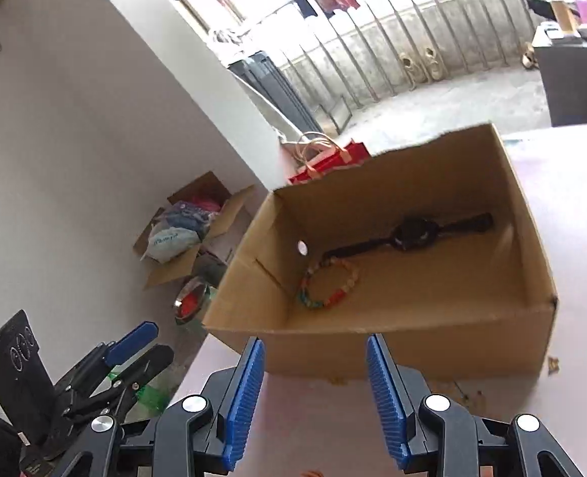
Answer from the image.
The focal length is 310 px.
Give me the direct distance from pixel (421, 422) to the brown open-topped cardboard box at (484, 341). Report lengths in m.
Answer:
Straight line: 0.123 m.
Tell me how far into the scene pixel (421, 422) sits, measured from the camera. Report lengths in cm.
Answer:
Somewhere near 6.6 cm.
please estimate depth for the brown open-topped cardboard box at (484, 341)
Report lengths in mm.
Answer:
155 mm.
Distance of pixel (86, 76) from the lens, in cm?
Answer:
I'd say 95.4 cm.
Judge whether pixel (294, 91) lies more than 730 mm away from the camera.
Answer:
Yes
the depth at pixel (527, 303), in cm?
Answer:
Its depth is about 20.3 cm.
